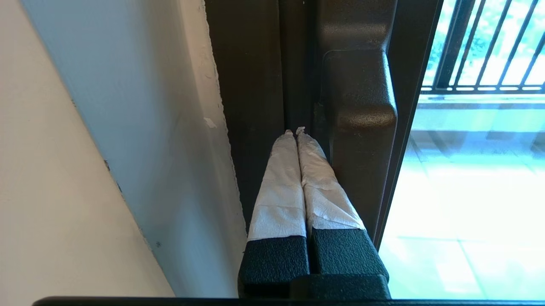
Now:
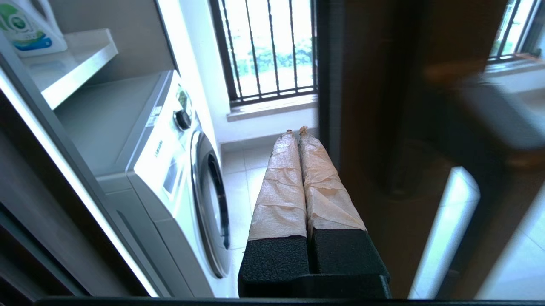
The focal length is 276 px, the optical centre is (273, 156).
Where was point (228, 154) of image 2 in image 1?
hidden
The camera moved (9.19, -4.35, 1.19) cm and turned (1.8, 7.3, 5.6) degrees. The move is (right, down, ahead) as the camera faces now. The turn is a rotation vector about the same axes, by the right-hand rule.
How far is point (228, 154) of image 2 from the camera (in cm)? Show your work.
In image 1: hidden, so can't triangulate
Depth ≈ 226.5 cm
